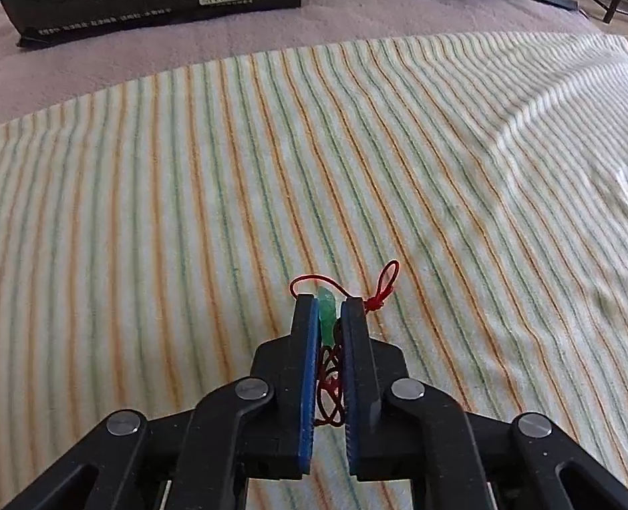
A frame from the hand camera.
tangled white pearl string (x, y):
Not in this picture.
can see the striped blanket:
Yes.
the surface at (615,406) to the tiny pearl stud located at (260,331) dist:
No tiny pearl stud in view.
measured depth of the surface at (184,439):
68 millimetres.
